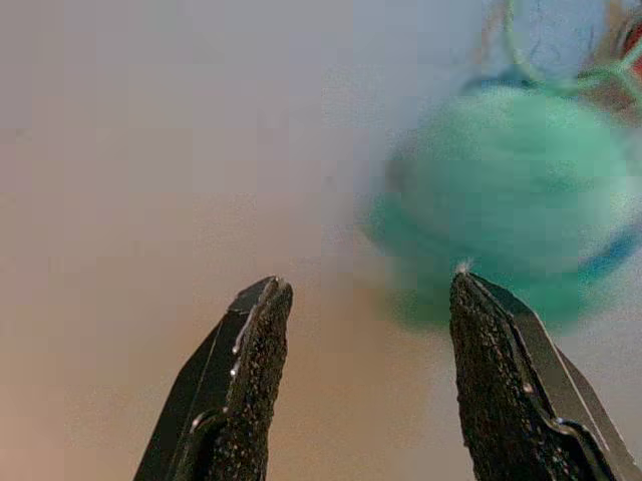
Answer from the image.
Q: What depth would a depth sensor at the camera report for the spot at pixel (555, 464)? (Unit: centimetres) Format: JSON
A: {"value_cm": 6.5}
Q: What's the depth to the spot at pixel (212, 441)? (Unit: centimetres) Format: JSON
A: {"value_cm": 6.7}
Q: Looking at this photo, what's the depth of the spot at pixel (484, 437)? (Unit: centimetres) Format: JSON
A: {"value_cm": 8.4}
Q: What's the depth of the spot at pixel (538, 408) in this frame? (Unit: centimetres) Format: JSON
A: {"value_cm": 6.7}
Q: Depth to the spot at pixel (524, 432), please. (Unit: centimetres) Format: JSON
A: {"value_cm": 6.9}
